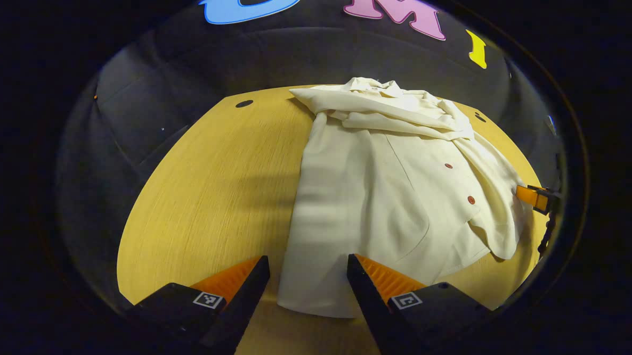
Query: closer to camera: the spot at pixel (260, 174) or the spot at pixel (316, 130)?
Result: The spot at pixel (260, 174)
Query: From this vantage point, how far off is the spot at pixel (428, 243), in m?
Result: 0.13m
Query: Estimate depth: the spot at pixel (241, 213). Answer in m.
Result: 0.18m
